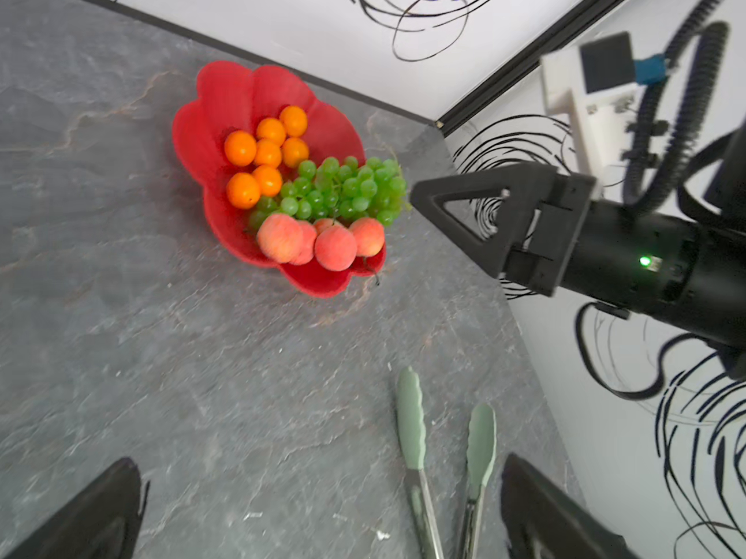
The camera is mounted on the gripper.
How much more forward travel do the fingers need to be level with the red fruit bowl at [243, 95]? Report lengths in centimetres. About 38 cm.
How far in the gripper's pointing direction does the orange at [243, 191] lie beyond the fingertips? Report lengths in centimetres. About 30 cm.
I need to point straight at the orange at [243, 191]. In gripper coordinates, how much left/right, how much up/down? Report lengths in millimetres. 72 mm to the left, then 30 mm down.
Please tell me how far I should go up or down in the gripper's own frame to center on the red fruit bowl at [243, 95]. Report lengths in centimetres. 4 cm up.
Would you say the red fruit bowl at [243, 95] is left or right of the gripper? Left.
